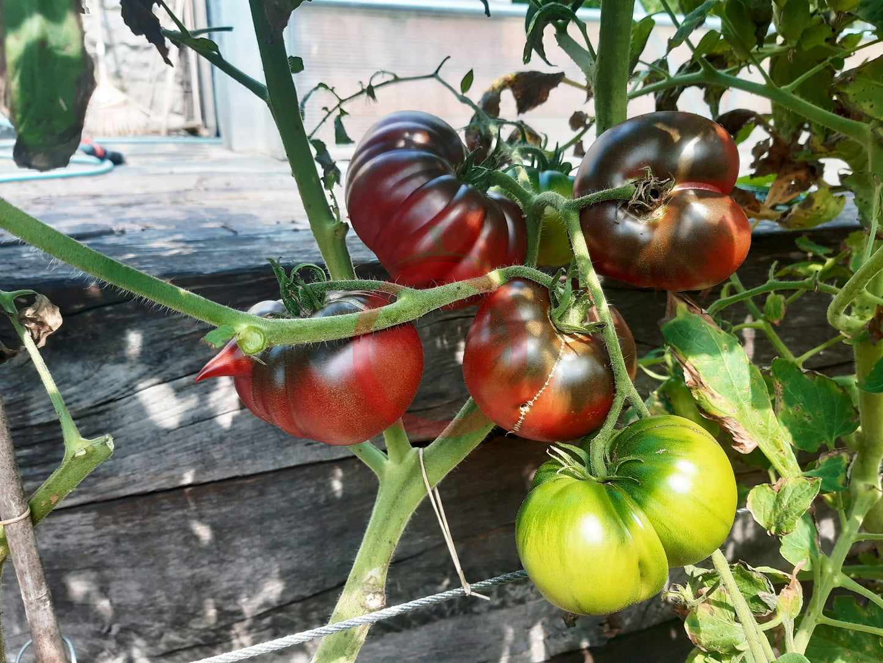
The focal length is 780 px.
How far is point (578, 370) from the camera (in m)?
0.324
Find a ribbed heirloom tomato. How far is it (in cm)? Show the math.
Location: (329, 377)
Edge pixels: (198, 381), (422, 370)
Span in the image = √((422 - 198)² + (381 - 370)²) = 224 px
Actual span ≈ 9.5 cm
Depth = focal length × actual span / span in the image = 780 × 9.5 / 224 = 33.1 cm
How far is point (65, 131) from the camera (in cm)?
30.0
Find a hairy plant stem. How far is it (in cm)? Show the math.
Location: (608, 340)
Edge pixels: (574, 210), (605, 473)
Span in the image = √((605 - 574)² + (473 - 210)²) = 265 px
Actual span ≈ 11.0 cm
Depth = focal length × actual span / span in the image = 780 × 11.0 / 265 = 32.4 cm
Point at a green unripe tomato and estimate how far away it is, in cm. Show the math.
Location: (677, 484)
Edge pixels: (642, 419), (712, 550)
Span in the image = √((712 - 642)² + (550 - 419)²) = 149 px
Actual span ≈ 6.0 cm
Depth = focal length × actual span / span in the image = 780 × 6.0 / 149 = 31.4 cm
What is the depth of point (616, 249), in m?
0.352
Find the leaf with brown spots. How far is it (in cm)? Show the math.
Location: (729, 388)
Edge pixels: (676, 315), (793, 474)
Span in the image = √((793 - 676)² + (474 - 315)²) = 197 px
Actual span ≈ 10.1 cm
Depth = focal length × actual span / span in the image = 780 × 10.1 / 197 = 40.0 cm
